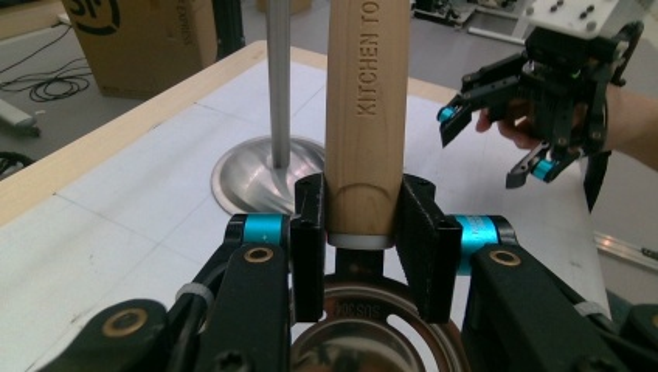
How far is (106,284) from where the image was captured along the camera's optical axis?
0.856 feet

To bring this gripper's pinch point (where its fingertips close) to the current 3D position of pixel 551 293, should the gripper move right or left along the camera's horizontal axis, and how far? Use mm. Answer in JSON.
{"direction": "right", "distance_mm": 28}

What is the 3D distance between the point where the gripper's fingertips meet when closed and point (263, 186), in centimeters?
24.9

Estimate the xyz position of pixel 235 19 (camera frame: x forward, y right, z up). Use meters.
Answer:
(1.327, -0.373, 0.662)

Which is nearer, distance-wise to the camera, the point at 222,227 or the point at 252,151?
the point at 222,227

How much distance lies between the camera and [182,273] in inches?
10.78

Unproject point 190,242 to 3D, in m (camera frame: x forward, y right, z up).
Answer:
(0.297, -0.123, -0.050)

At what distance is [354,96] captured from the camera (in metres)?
0.09

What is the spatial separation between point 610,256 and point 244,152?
1.41 m

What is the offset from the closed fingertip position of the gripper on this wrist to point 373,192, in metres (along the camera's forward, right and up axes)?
(-0.029, 0.001, 0.006)

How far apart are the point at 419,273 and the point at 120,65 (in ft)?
5.98

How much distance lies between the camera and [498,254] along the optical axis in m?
0.07

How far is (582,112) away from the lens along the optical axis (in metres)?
0.27

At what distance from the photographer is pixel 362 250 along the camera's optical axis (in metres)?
0.09

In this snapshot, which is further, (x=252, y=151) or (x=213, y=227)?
(x=252, y=151)

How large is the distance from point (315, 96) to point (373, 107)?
0.43 m

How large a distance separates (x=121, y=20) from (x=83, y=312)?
152.8cm

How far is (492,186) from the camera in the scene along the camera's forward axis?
39.1cm

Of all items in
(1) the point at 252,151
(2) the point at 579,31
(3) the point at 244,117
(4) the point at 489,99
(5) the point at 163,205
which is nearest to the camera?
(2) the point at 579,31

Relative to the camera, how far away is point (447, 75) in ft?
7.06

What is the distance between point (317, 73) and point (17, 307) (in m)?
0.47

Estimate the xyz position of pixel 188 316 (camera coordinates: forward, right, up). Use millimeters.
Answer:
(61, -26, -24)

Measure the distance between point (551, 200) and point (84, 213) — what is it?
0.49 m

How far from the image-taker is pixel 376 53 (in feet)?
0.29

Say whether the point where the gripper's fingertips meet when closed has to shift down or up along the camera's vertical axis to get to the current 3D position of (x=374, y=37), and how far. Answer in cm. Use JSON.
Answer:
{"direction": "up", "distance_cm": 4.7}

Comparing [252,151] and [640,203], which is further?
[640,203]

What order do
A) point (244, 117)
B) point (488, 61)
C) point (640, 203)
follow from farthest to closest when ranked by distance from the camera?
point (488, 61), point (640, 203), point (244, 117)
